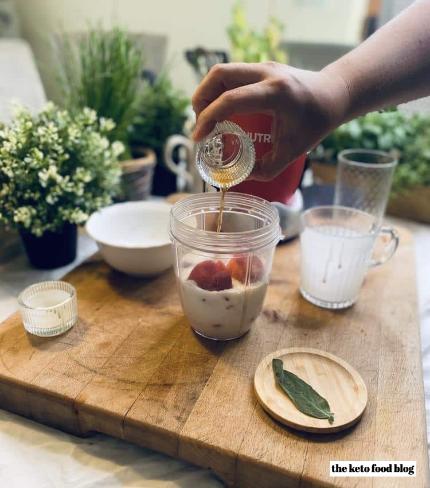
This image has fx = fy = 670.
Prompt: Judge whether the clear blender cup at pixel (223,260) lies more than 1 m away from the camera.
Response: no

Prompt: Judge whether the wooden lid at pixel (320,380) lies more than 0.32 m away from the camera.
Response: yes

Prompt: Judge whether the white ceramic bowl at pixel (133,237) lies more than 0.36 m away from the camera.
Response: yes

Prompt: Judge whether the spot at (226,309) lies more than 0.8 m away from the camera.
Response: no

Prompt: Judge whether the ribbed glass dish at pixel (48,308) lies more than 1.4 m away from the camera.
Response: no

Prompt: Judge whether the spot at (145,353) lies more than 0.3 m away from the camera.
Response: yes

